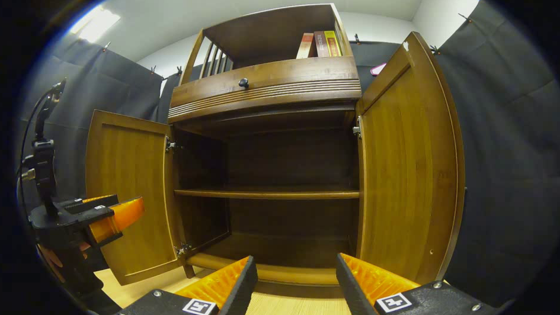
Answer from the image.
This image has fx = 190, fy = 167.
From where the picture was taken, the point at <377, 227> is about 29.4 centimeters away.
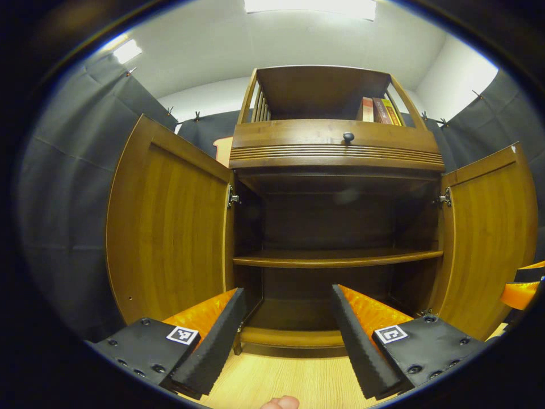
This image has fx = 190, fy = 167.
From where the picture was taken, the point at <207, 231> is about 32.9 centimeters away.
